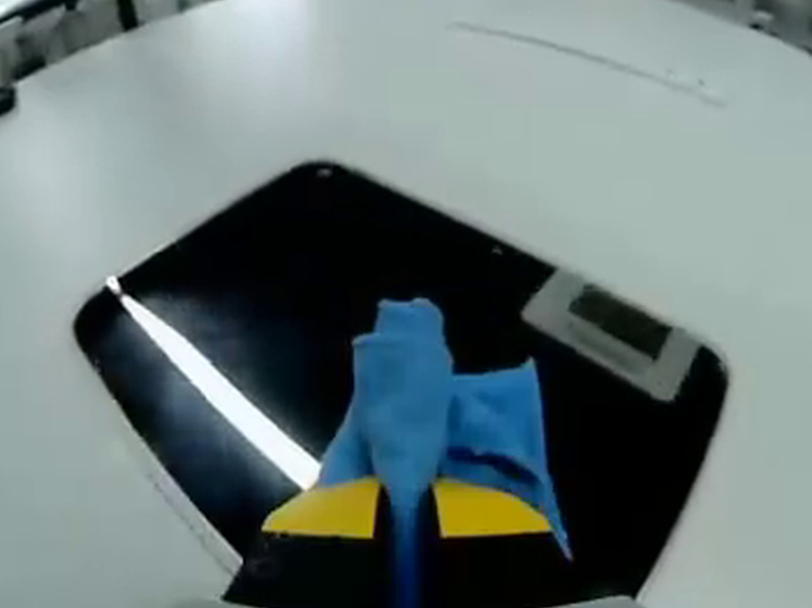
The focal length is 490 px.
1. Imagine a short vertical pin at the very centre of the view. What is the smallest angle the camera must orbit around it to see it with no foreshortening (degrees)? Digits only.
47
